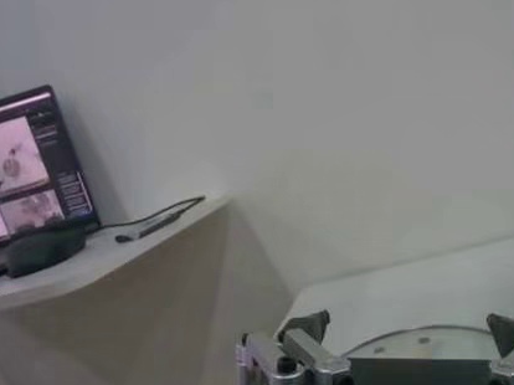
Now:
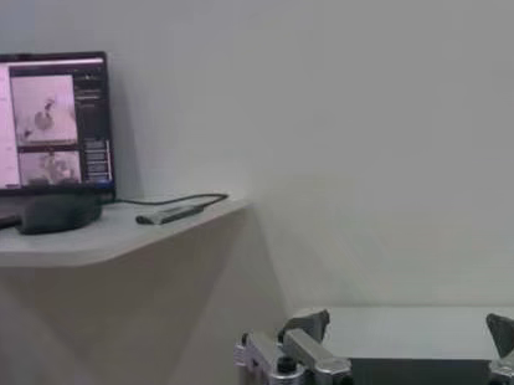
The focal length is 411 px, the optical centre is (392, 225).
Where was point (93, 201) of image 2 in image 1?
[76, 233]
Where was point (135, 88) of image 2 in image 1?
[90, 114]
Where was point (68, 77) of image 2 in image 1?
[23, 119]
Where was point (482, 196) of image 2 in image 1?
[453, 139]
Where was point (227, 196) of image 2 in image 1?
[204, 198]
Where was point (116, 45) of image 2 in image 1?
[58, 75]
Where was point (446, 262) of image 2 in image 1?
[433, 213]
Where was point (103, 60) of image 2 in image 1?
[51, 93]
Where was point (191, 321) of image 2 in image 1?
[206, 325]
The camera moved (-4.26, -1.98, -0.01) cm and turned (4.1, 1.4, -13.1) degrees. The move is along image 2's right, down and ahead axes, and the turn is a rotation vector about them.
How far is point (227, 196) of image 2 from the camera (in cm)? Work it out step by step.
In image 1: (204, 198)
Lens distortion: small
Corrected for the turn = (204, 198) rotated by (-4.1, -1.4, 13.1) degrees = (201, 184)
Shift in x = 201 − 227 = -26 px
Pixels from centre = 201 − 392 = -191 px
Depth = (focal length × move right − pixels from centre × move ahead) / shift = (411 × (-4.26) − (-191) × (-0.01)) / (-26) = (-1750.86 − 1.91) / (-26) = -1752.77 / (-26) = 67.4 cm
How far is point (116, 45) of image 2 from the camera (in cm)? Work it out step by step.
In image 1: (58, 75)
Lens distortion: small
Corrected for the turn = (58, 75) rotated by (-4.1, -1.4, 13.1) degrees = (91, 33)
Shift in x = 91 − 116 = -25 px
Pixels from centre = 91 − 392 = -301 px
Depth = (focal length × move right − pixels from centre × move ahead) / shift = (411 × (-4.26) − (-301) × (-0.01)) / (-25) = (-1750.86 − 3.01) / (-25) = -1753.87 / (-25) = 70.2 cm
